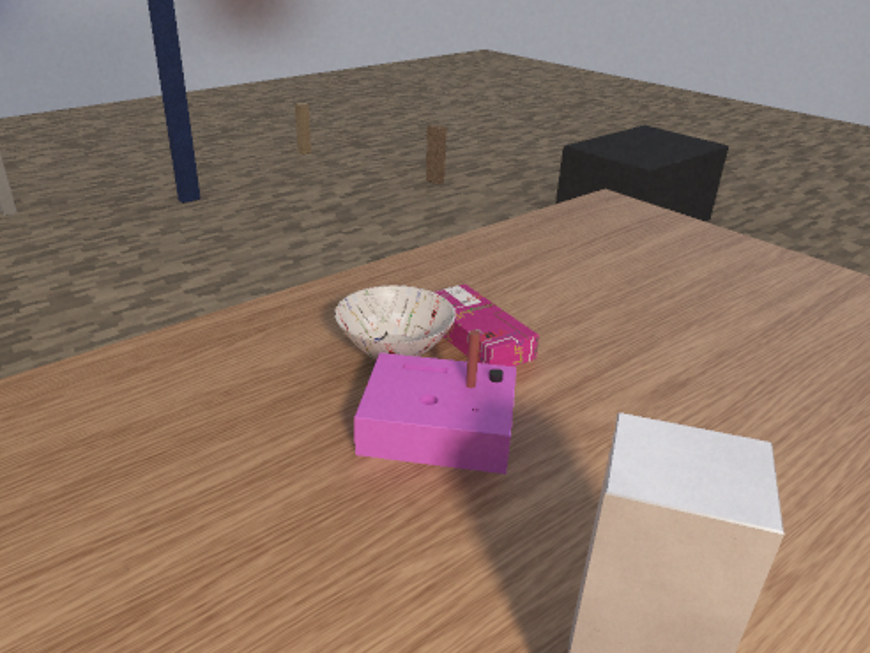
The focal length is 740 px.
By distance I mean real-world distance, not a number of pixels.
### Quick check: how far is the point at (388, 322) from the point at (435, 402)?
about 16 centimetres

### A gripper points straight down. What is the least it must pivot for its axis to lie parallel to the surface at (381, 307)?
about 36°

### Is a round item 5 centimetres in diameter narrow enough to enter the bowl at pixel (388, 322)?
yes

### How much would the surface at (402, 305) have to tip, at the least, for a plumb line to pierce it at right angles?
about 54°

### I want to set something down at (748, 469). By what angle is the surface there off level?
about 0°

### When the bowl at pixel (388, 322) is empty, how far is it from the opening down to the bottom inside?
about 4 centimetres

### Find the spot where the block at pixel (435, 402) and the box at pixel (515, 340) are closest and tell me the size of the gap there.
about 4 centimetres

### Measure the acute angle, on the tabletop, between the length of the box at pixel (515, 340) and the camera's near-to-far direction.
about 33°

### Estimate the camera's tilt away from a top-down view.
about 61°

